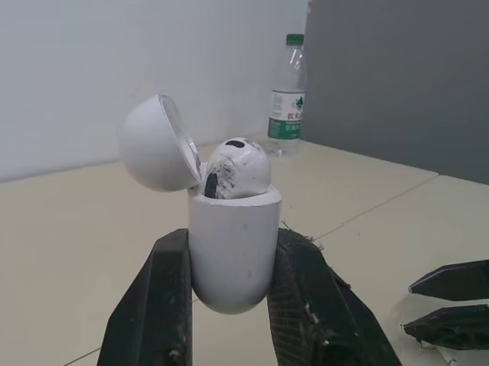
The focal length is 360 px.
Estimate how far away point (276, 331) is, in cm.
7.7
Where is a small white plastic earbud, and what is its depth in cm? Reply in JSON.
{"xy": [239, 166], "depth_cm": 7.4}
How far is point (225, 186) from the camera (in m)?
0.07
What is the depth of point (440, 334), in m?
0.24
